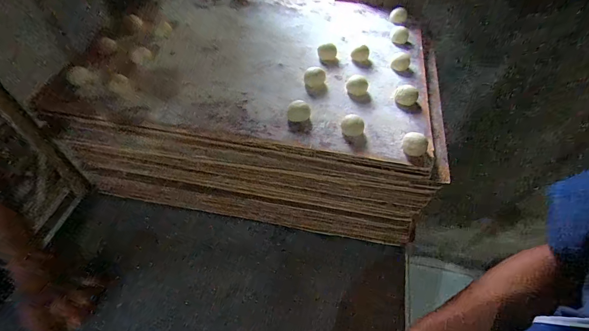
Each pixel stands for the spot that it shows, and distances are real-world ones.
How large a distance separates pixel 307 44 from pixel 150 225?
450 millimetres

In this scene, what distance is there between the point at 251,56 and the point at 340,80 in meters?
0.168

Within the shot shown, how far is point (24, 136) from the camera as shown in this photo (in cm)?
48.0

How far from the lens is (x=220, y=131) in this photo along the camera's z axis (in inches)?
16.81

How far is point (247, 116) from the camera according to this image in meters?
0.443

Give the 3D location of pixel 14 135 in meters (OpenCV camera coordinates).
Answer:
(-0.440, -0.047, 0.474)

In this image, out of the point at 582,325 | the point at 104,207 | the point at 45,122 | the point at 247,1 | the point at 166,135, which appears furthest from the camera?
the point at 247,1

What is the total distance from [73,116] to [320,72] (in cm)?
41.7

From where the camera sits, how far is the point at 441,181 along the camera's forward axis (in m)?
0.413

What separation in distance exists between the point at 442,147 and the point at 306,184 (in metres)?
0.209

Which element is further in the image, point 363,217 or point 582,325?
point 363,217

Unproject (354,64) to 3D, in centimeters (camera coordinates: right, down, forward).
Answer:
(10.6, -17.9, 53.4)

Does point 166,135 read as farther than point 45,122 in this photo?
No

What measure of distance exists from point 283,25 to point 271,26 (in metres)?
0.025

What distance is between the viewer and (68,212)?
525 mm

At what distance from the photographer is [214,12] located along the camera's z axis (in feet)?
2.192

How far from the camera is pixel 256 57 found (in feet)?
1.778

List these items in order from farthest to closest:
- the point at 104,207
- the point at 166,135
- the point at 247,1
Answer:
the point at 247,1, the point at 104,207, the point at 166,135

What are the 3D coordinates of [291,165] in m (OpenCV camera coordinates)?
(-0.004, 0.000, 0.443)

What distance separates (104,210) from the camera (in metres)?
0.544

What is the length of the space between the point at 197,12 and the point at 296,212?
18.49 inches

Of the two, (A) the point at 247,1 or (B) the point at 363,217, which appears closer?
(B) the point at 363,217

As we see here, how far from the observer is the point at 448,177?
1.359 ft
